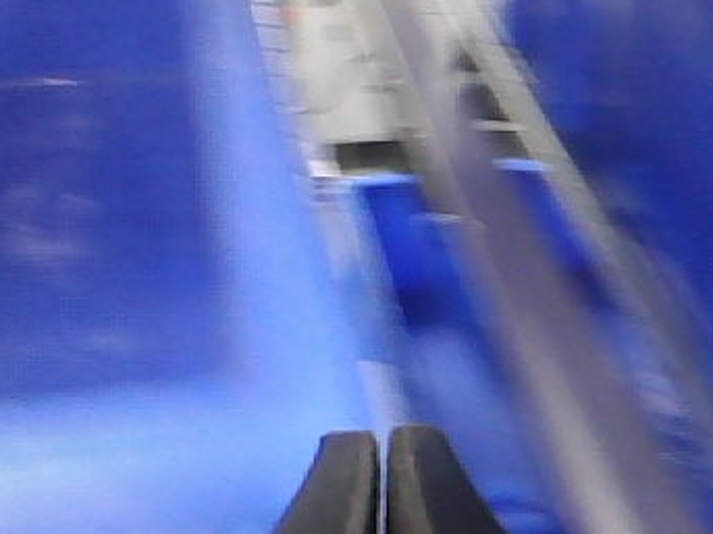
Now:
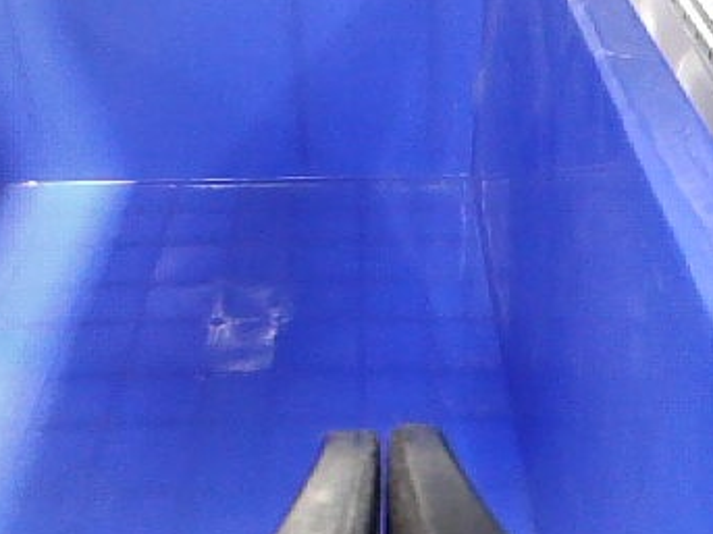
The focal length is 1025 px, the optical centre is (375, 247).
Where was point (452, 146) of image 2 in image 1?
[170, 43]
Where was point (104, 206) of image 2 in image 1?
out of view
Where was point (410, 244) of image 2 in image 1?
[131, 127]
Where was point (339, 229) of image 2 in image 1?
[69, 119]
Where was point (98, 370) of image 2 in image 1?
out of view
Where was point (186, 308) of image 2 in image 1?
out of view
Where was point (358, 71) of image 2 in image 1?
out of view
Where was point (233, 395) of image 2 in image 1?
out of view
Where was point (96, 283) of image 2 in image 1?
out of view
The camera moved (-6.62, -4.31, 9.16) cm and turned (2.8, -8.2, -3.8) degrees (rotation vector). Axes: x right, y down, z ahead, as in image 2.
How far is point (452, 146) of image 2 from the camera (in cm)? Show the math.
Match in image 1: (170, 43)
Lens distortion: small
With the camera's turn undone = (170, 43) rotated by (-2.8, 8.2, 3.8) degrees = (332, 90)
Disparity in x = 332 - 452 = -120 px
Pixels from centre = 332 - 375 = -43 px
Depth = (focal length · move right - pixels from centre · move ahead) / disparity = (1025 · (-6.62) - (-43) · 9.16) / (-120) = (-6785.5 - (-393.88)) / (-120) = -6391.62 / (-120) = 53.3 cm
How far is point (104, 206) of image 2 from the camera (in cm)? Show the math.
Match in image 1: out of view, so can't triangulate
Estimated depth ≈ 52.9 cm
